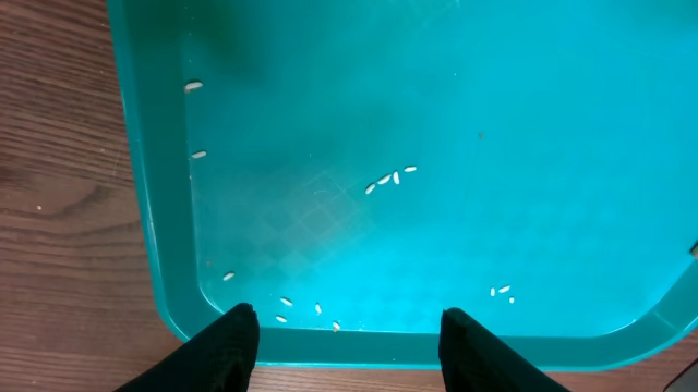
What's the remaining forward stroke to the teal tray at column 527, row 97?
A. 3.3 centimetres
B. 0.7 centimetres
C. 1.5 centimetres
D. 7.3 centimetres
=> D. 7.3 centimetres
The teal tray right of the gripper?
A. Yes
B. No
=> A. Yes
